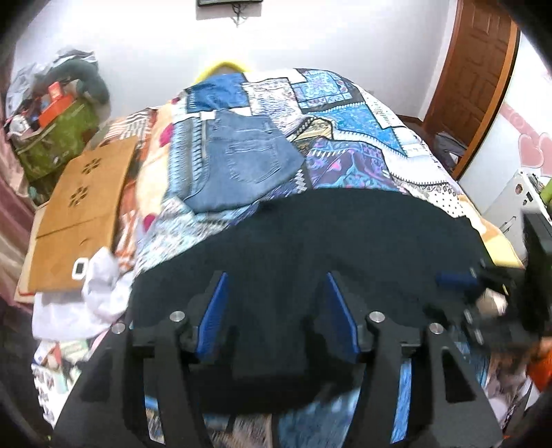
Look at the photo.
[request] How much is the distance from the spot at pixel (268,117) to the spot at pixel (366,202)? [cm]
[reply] 42.0
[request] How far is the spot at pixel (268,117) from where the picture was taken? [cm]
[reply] 54.8
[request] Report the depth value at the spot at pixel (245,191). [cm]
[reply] 40.0
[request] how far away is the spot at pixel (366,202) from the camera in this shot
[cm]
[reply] 25.6
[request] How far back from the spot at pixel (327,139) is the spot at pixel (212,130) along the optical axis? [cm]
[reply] 9.1
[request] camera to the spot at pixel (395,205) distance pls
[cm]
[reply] 25.5
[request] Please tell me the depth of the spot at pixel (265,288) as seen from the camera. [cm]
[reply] 20.5
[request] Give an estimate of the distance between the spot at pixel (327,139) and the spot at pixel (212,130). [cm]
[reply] 28.7
